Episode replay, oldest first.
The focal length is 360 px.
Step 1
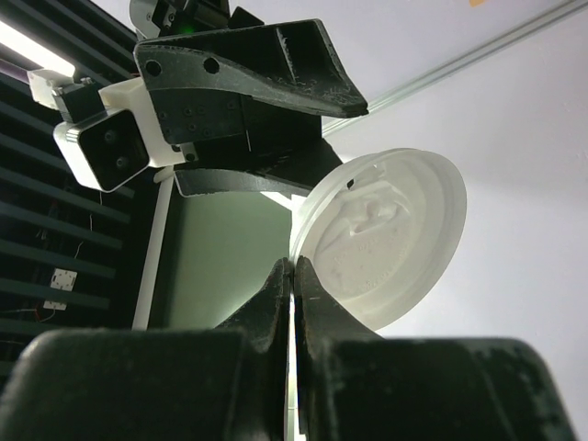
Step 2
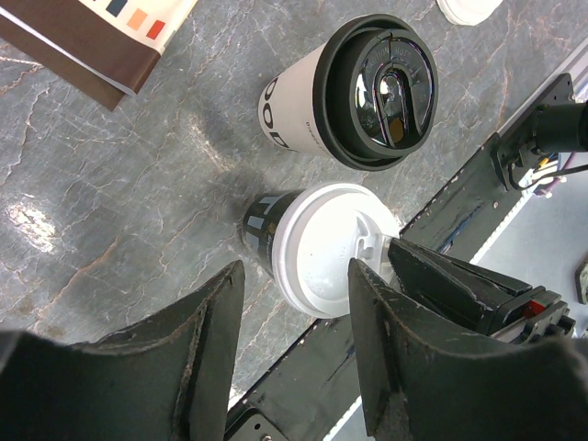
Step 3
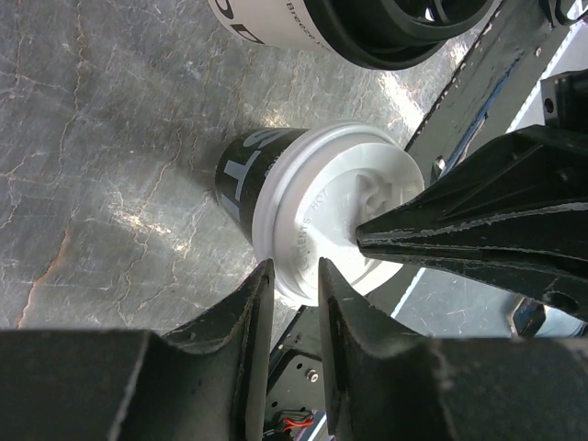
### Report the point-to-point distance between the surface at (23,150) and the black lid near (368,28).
16.4 centimetres

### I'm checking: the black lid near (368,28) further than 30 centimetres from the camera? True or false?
false

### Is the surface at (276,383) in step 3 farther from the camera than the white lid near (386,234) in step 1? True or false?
true

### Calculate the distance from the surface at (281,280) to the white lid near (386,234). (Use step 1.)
7.5 centimetres

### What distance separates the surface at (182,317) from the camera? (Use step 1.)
232.8 centimetres

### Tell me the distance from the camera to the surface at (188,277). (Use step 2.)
28.8 centimetres

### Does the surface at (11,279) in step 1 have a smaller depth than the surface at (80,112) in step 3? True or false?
false

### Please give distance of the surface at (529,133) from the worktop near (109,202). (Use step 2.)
50.8 centimetres

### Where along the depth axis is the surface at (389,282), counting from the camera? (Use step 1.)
18.4 centimetres

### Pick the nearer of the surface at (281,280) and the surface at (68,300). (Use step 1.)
the surface at (281,280)

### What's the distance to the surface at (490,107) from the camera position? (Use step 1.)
86.4 centimetres

